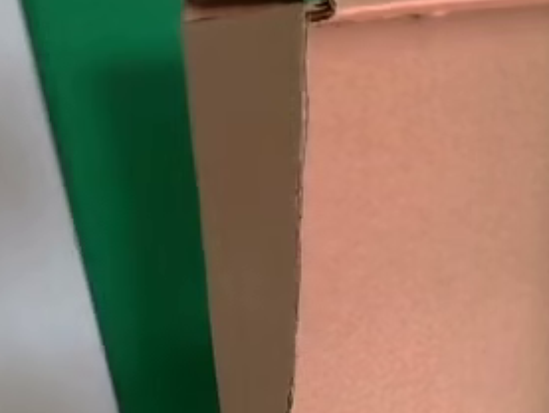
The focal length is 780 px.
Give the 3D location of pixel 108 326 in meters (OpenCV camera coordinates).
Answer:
(-0.051, 0.036, 0.231)

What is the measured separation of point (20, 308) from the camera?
8.64 inches

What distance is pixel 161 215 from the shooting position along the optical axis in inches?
9.65

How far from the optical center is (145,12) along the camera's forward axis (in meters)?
0.254

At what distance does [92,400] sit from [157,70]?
106 mm

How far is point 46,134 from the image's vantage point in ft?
0.761

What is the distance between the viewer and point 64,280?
22.7cm

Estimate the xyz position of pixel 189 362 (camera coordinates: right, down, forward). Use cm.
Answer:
(-2.7, 4.9, 24.2)

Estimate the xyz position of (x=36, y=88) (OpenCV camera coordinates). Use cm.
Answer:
(-7.2, -3.5, 23.3)

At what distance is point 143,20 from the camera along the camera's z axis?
25.3 centimetres

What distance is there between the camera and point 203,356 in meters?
0.244

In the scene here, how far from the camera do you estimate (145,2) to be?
0.255 meters

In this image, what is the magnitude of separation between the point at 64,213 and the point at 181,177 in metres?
0.040

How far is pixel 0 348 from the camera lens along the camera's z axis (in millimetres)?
215
